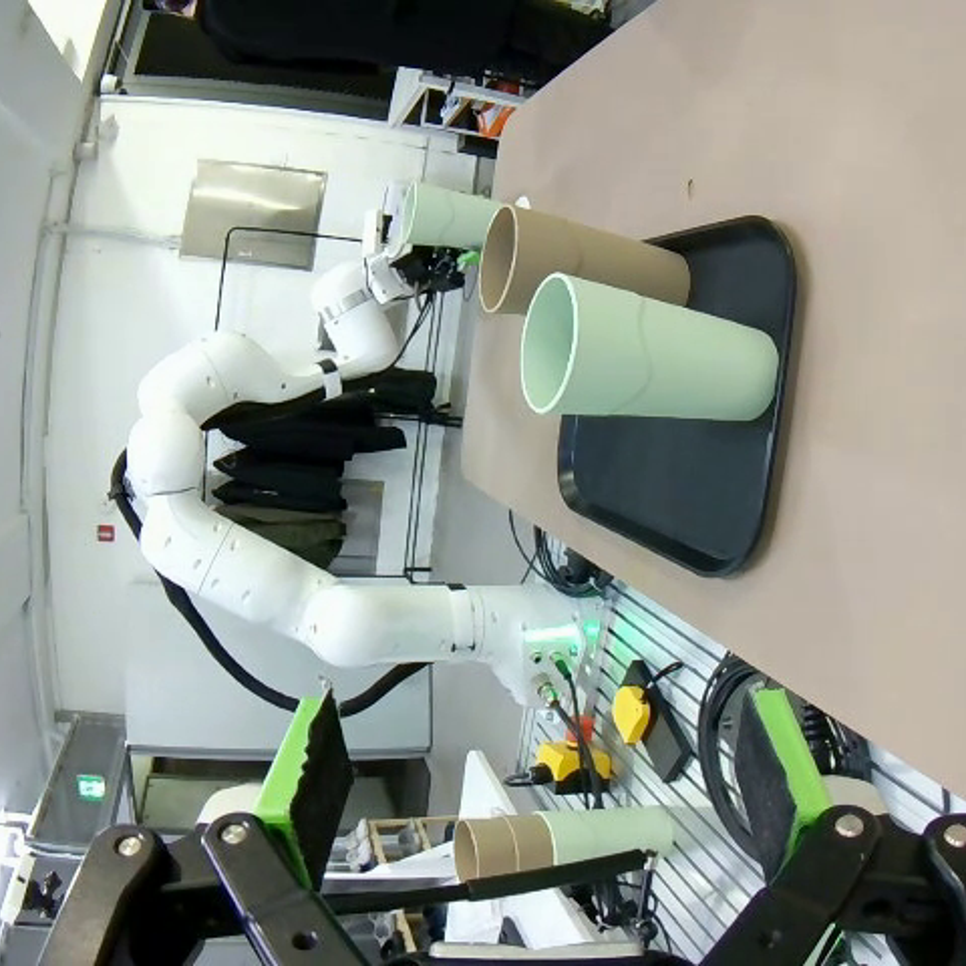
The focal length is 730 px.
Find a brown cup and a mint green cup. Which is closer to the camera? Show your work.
Brown cup: at (530, 246), depth ≈ 50.8 cm
Mint green cup: at (606, 351), depth ≈ 41.0 cm
Compare the depths: 41.0 < 50.8
Closer: mint green cup
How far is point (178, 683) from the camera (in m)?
3.90
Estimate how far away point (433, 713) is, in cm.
435.9
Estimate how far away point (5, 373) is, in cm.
296.6
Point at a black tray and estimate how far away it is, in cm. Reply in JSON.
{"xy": [673, 484], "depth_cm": 59.4}
